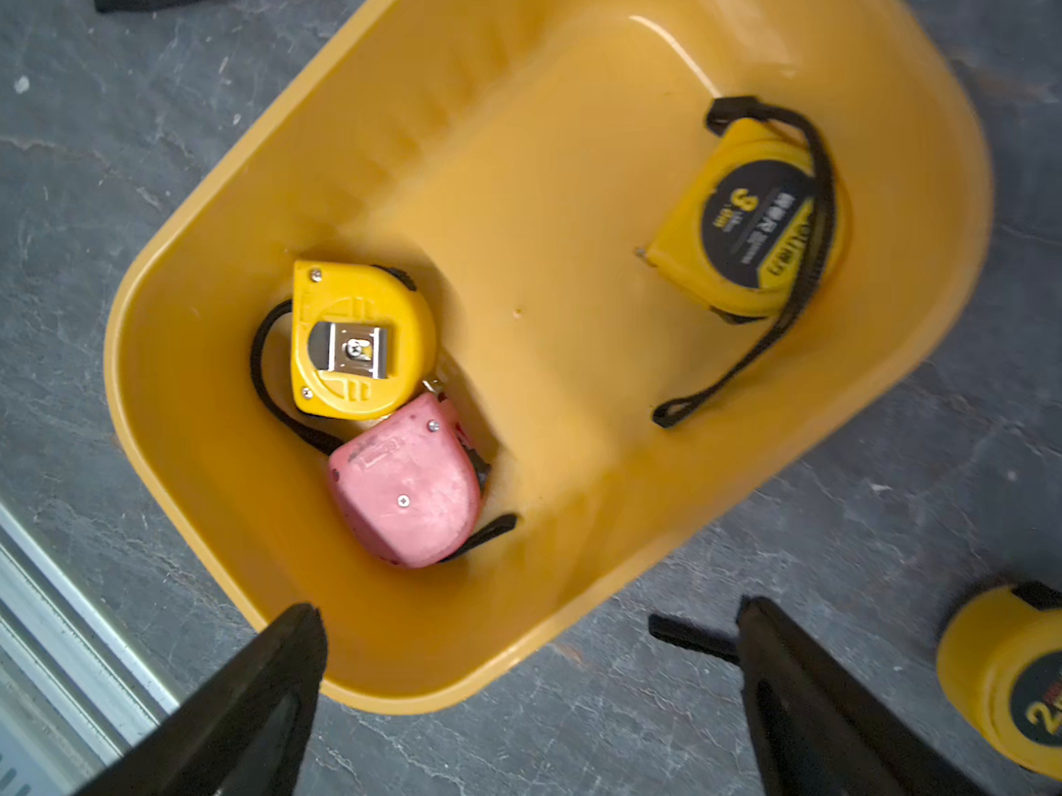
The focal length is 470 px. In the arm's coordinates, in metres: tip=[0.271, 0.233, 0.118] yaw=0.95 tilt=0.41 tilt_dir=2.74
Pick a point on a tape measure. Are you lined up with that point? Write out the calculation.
Tape measure: at (751, 239)
Where the gripper would land: (552, 487)
Error right in the image ≈ 0.067 m
Error up in the image ≈ 0.091 m
Image right, in the arm's axes = (cos(yaw), sin(yaw)) = (cos(0.95), sin(0.95)) = (0.582, 0.813)
Image up, in the arm's axes = (-sin(yaw), cos(yaw)) = (-0.813, 0.582)
Move = error right × image right + error up × image up = 0.067 × (0.582, 0.813) + 0.091 × (-0.813, 0.582) = (-0.035, 0.107) m
New position = tip + move = (0.271, 0.233) + (-0.035, 0.107) = (0.236, 0.340) m
Distance to move = √((-0.035)² + 0.107²) = 0.113 m
Lined up (within 0.02 m)? 0.113 ≥ 0.02, so no
